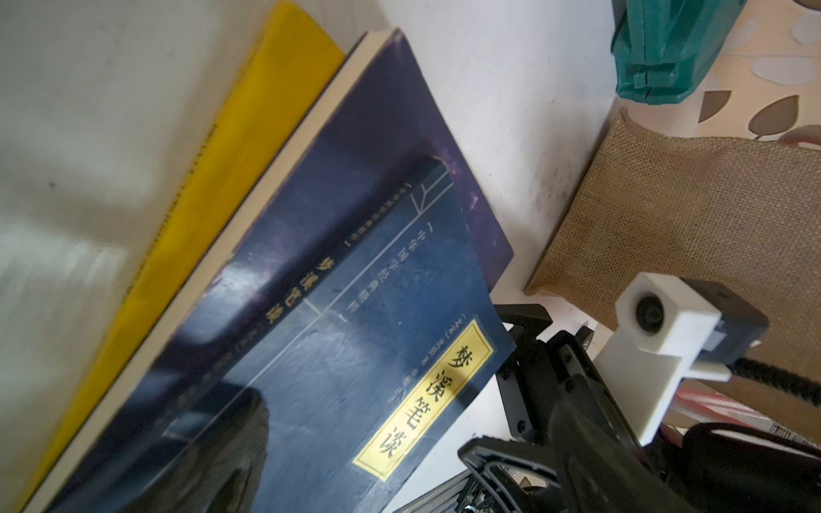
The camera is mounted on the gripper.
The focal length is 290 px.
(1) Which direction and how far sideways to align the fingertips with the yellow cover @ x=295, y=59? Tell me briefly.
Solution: 3.3 cm left to line up with the yellow cover @ x=295, y=59.
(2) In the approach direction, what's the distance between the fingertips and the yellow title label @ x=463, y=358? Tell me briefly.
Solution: Approx. 5.8 cm.
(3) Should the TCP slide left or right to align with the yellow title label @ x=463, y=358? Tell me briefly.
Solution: The yellow title label @ x=463, y=358? right.
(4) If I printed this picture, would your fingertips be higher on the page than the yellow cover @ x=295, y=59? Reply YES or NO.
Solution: NO.
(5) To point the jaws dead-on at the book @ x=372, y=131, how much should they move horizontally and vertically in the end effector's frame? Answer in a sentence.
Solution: The in-plane displacement from the gripper axis to the book @ x=372, y=131 amounts to 1.2 cm left and 8.0 cm up.
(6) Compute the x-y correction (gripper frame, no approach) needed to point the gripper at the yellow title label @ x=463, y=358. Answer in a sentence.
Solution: To line the gripper up with the yellow title label @ x=463, y=358 in its own frame, it should move 3.1 cm right and 3.4 cm down.
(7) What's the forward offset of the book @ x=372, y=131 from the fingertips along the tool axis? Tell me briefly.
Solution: About 3.4 cm along the axis.
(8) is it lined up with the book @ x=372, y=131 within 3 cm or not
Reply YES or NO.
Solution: NO
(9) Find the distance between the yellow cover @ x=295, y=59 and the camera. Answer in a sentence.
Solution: I'd estimate 8.3 cm.
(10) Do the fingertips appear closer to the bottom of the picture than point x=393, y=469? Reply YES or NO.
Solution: NO.
